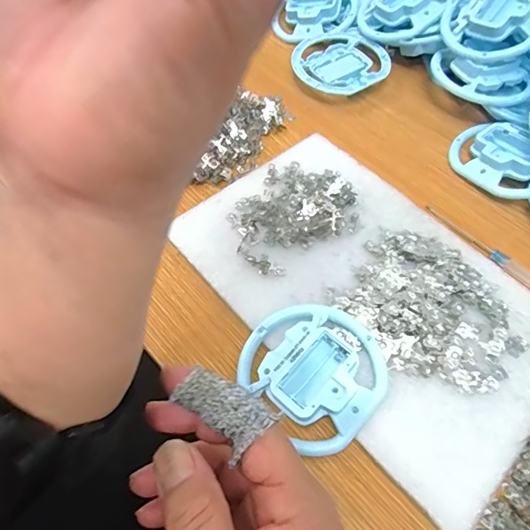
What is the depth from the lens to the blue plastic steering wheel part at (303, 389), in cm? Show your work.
Opposite edges: (266, 317), (362, 428)
Real span parallel to the image plane ≈ 10.2 cm
Span in the image = √((362 − 266)² + (428 − 317)²) = 147 px
Focal length ≈ 460 px
Distance from the camera = focal length × real span ÷ span in the image = 460 × 10.2 ÷ 147 = 31.9 cm
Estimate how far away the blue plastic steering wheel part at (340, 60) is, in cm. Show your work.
Opposite edges: (292, 70), (391, 60)
Real span parallel to the image plane ≈ 11.0 cm
Span in the image = √((391 − 292)² + (70 − 60)²) = 100 px
Distance from the camera = focal length × real span ÷ span in the image = 460 × 11.0 ÷ 100 = 50.6 cm
